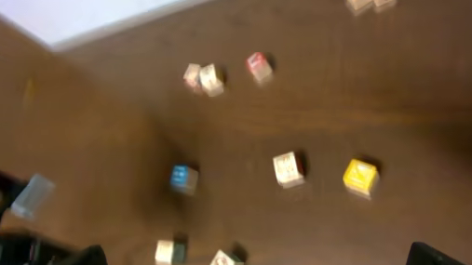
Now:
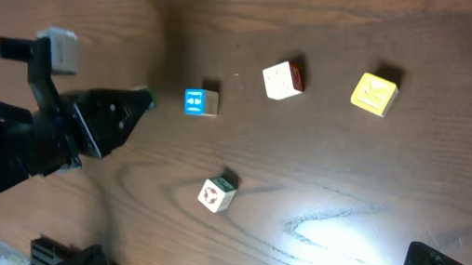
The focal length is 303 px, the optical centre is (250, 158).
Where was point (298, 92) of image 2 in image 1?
[301, 176]
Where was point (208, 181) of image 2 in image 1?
[220, 251]
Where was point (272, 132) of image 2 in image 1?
[279, 211]
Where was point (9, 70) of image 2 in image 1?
[41, 161]
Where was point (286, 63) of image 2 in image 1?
[291, 153]
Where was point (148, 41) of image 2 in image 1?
[177, 140]
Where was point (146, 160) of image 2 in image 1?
[159, 240]
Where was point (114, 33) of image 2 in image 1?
[147, 134]
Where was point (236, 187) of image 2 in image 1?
[243, 261]
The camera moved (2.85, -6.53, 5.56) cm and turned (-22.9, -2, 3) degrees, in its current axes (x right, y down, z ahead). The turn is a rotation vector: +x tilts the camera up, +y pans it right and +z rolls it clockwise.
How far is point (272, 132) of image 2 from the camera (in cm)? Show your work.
Match in image 1: (279, 211)
Lens distortion: small
Without the rotation = (279, 211) rotated by (22.9, 2, -3) degrees = (290, 86)
Parallax in y = 86 − 132 = -46 px
Pixels from centre = 86 − 158 = -72 px
Depth = (focal length × move down − pixels from centre × move ahead) / parallax = (303 × (-6.53) − (-72) × 5.56) / (-46) = (-1978.59 − (-400.32)) / (-46) = -1578.27 / (-46) = 34.3 cm
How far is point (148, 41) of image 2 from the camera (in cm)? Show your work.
Match in image 1: (177, 140)
Lens distortion: small
Without the rotation = (177, 140) rotated by (22.9, 2, -3) degrees = (177, 13)
Parallax in x = 177 − 148 = 29 px
Pixels from centre = 177 − 250 = -73 px
Depth = (focal length × move right − pixels from centre × move ahead) / parallax = (303 × 2.85 − (-73) × 5.56) / 29 = (863.55 − (-405.88)) / 29 = 1269.43 / 29 = 43.8 cm
